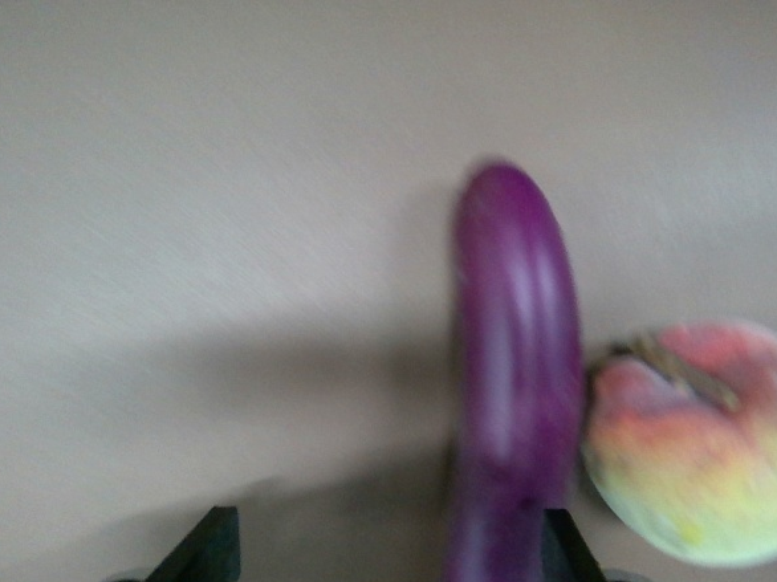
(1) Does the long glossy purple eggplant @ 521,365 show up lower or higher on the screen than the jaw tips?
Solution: The long glossy purple eggplant @ 521,365 is higher in the frame.
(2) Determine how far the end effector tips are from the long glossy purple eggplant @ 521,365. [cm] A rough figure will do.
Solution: I estimate 7 cm.
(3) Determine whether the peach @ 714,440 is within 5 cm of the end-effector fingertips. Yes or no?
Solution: No
